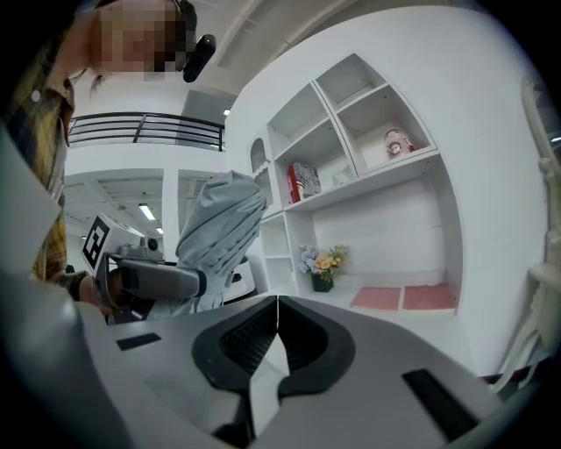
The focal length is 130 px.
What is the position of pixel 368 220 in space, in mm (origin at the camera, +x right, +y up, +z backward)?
(437, 38, -596)

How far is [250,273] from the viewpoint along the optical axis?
1.216m

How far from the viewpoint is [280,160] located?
0.740m

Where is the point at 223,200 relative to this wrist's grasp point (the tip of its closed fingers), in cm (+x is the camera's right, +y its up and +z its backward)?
(-4.6, 7.8, -0.8)

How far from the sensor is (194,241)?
0.111 meters

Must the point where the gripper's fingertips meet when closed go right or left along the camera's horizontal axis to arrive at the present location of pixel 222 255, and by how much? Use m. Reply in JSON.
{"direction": "left", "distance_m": 0.049}

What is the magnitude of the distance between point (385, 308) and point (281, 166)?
2.831 feet

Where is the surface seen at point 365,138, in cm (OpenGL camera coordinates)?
(43.5, 46.7, -54.5)

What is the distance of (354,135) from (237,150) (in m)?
1.588

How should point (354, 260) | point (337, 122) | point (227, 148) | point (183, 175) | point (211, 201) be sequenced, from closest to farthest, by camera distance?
1. point (211, 201)
2. point (337, 122)
3. point (354, 260)
4. point (183, 175)
5. point (227, 148)

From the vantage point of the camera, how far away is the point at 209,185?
116 mm

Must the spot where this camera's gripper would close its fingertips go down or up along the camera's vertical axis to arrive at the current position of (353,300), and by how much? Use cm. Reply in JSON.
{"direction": "down", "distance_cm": 27.0}

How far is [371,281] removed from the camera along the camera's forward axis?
1.909ft

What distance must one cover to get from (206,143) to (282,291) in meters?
2.725

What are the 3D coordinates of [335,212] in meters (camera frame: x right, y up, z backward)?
(0.311, 0.088, -0.731)

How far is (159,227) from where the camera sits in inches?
133.82

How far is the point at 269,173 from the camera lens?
75.0 centimetres

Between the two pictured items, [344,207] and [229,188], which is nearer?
[229,188]

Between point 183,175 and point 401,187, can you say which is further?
point 183,175

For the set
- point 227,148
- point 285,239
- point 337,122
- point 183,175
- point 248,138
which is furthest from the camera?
point 227,148

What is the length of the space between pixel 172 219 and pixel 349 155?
189.9 centimetres

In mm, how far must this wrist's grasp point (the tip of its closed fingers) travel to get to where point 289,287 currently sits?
821

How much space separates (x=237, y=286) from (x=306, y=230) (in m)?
0.781

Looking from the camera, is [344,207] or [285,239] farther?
[285,239]

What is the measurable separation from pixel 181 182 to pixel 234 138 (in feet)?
4.018

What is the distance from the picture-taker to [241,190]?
124mm

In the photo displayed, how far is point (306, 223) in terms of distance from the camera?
31.37 inches
